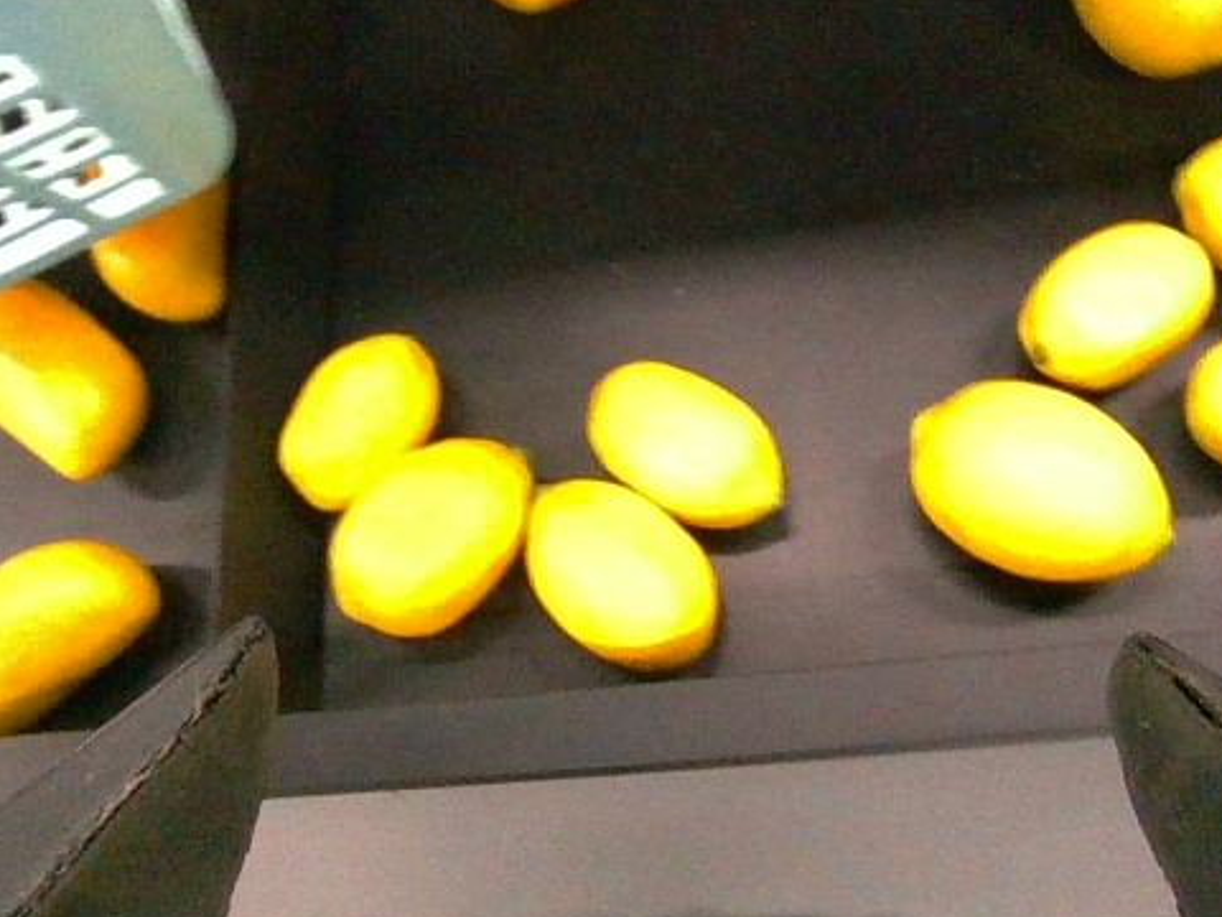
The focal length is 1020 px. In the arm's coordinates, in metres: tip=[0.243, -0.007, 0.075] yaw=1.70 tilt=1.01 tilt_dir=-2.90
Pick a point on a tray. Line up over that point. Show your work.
Tray: at (787, 166)
Spot straight below the gripper: (763, 874)
Error right in the picture ≈ 0.028 m
Error up in the picture ≈ 0.303 m
Picture right, in the arm's axes = (cos(yaw), sin(yaw)) = (cos(1.70), sin(1.70)) = (-0.129, 0.992)
Picture up, in the arm's axes = (-sin(yaw), cos(yaw)) = (-0.992, -0.129)
Move = error right × picture right + error up × picture up = 0.028 × (-0.129, 0.992) + 0.303 × (-0.992, -0.129) = (-0.304, -0.011) m
New position = tip + move = (0.243, -0.007) + (-0.304, -0.011) = (-0.061, -0.018) m
Distance to move = √((-0.304)² + (-0.011)²) = 0.304 m
Lined up already (within 0.02 m)? 0.304 ≥ 0.02, so no
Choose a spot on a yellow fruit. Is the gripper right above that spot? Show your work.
Yellow fruit: at (1029, 475)
Spot straight below the gripper: (763, 874)
Error right in the picture ≈ 0.099 m
Error up in the picture ≈ 0.122 m
Picture right, in the arm's axes = (cos(yaw), sin(yaw)) = (cos(1.70), sin(1.70)) = (-0.129, 0.992)
Picture up, in the arm's axes = (-sin(yaw), cos(yaw)) = (-0.992, -0.129)
Move = error right × picture right + error up × picture up = 0.099 × (-0.129, 0.992) + 0.122 × (-0.992, -0.129) = (-0.134, 0.082) m
New position = tip + move = (0.243, -0.007) + (-0.134, 0.082) = (0.109, 0.075) m
Distance to move = √((-0.134)² + 0.082²) = 0.157 m
Lined up (within 0.02 m)? 0.157 ≥ 0.02, so no
